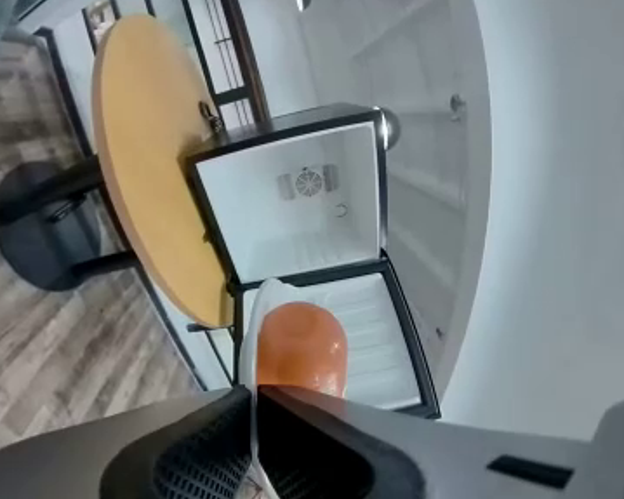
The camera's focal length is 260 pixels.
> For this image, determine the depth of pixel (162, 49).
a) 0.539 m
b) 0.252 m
a) 0.539 m
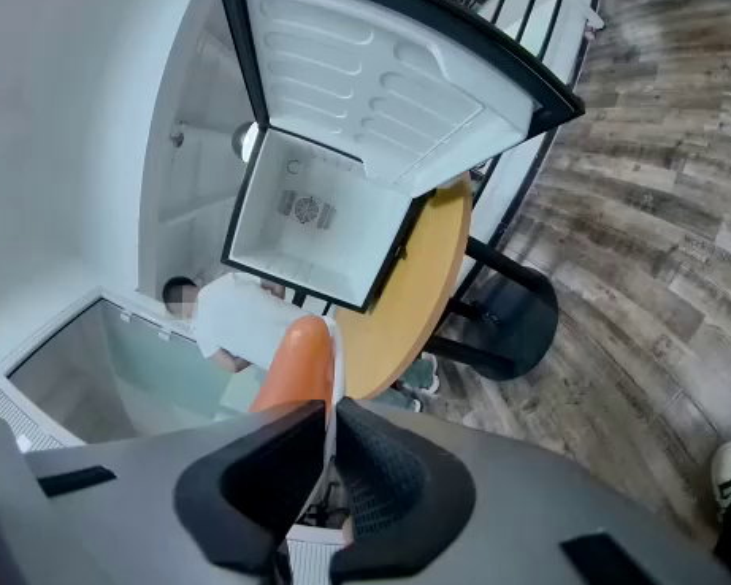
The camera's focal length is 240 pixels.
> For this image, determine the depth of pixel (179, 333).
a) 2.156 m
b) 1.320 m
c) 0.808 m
b) 1.320 m
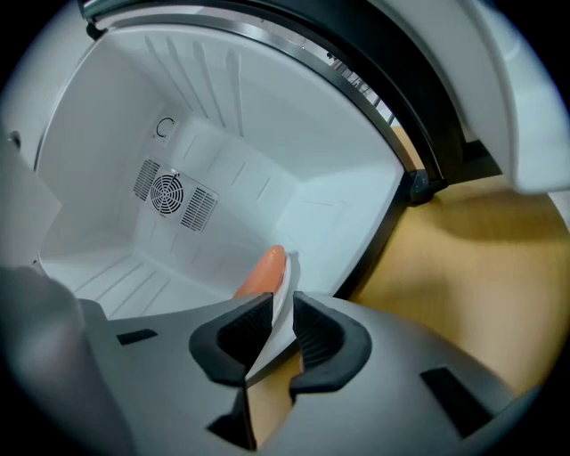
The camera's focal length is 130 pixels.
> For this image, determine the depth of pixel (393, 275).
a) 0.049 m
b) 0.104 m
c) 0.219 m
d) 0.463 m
b) 0.104 m
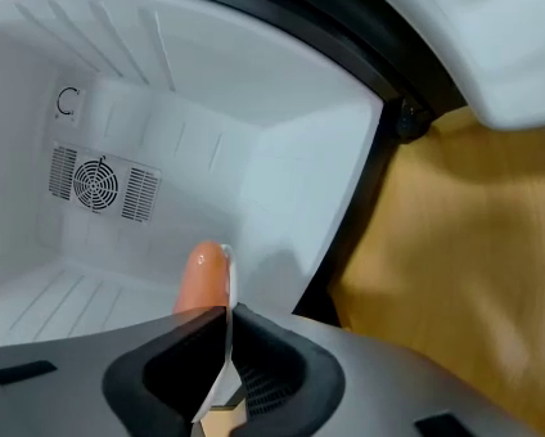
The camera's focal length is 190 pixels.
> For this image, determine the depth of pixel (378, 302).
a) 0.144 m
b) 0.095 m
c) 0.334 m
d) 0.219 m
a) 0.144 m
